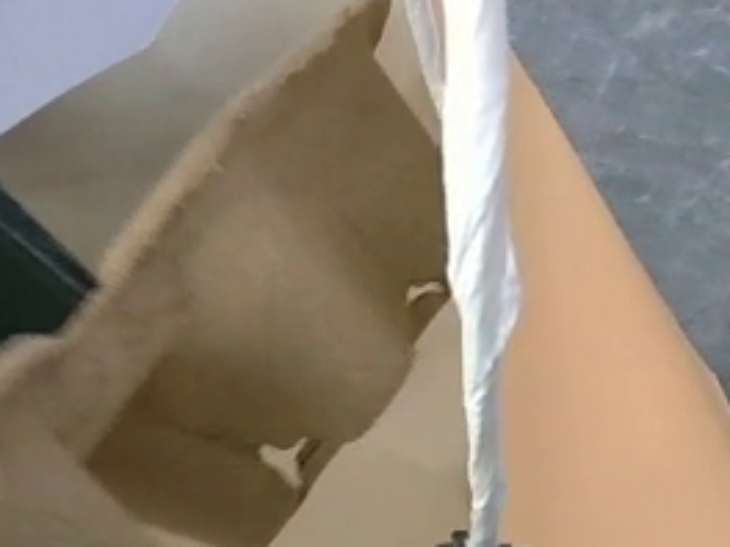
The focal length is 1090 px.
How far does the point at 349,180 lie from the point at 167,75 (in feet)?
0.223

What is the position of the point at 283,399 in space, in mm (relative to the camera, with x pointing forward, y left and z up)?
(180, 13, -21)

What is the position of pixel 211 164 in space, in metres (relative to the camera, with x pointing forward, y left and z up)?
(0.164, 0.022, 0.015)

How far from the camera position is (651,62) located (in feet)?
1.698

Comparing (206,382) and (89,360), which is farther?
(206,382)

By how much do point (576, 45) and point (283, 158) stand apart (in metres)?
0.392

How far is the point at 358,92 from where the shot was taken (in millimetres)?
197

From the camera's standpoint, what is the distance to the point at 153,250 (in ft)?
0.506

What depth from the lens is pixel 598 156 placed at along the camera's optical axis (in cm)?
50.6

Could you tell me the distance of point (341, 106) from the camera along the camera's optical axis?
19.3cm

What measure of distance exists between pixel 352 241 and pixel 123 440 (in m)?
0.052

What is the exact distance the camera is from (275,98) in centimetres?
18.0

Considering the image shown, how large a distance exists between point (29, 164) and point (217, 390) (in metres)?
0.086

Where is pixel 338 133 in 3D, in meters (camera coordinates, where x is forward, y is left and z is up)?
(0.192, 0.004, 0.023)

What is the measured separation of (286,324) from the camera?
0.174m

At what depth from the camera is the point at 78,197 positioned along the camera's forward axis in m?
0.237

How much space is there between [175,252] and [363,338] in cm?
4.1

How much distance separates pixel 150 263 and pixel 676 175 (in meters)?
0.373

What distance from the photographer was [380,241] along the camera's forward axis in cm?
19.9
